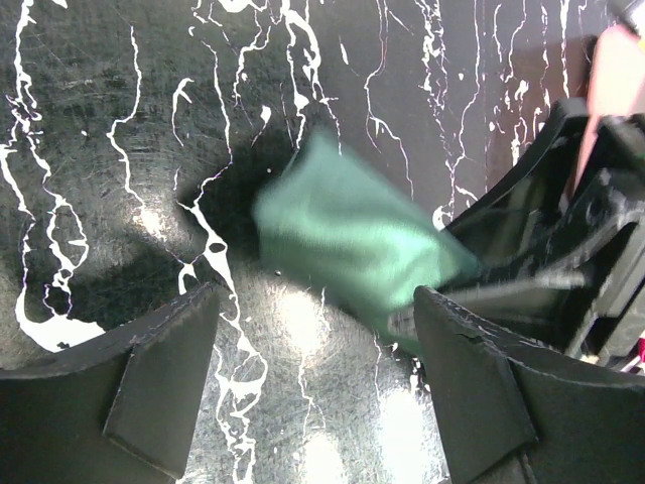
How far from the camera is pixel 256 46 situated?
0.581 feet

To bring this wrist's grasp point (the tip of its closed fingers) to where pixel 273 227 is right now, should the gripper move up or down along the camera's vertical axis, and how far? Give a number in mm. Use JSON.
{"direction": "up", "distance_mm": 27}

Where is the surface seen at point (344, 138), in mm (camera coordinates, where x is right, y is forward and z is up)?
(11, 211, 57)

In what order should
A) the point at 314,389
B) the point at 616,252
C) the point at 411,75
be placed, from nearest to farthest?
the point at 616,252
the point at 314,389
the point at 411,75

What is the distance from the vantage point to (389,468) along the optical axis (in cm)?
25.4

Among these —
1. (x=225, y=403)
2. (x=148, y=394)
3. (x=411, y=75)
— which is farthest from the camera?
(x=411, y=75)

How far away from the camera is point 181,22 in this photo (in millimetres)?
158

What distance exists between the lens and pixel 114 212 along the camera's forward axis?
0.488 ft

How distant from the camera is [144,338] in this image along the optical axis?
91mm

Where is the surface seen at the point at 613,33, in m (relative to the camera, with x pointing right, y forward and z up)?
(0.282, 0.380, 0.207)

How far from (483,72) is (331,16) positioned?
0.137m

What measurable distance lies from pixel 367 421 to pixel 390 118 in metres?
0.183

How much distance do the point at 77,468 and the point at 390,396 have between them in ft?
0.689

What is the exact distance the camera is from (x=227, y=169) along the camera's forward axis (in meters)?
0.174

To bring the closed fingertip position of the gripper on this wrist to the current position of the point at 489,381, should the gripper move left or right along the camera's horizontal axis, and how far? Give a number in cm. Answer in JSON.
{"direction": "right", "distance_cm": 3.9}

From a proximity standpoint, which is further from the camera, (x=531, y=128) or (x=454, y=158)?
(x=531, y=128)

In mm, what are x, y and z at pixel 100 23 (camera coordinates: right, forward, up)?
(-81, 141, 81)

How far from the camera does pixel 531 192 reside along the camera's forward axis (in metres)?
0.188

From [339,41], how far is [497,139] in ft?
0.515

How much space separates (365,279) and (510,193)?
8.4 centimetres

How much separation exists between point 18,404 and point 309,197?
0.421ft

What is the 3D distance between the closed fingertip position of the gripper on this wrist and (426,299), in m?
0.040

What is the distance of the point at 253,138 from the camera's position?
0.590 ft

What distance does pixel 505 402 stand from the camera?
0.080m

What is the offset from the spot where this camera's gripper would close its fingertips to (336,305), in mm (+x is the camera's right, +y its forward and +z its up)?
(9, 67, -13)

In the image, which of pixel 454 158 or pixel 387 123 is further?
pixel 454 158

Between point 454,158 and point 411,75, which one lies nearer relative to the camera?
point 411,75
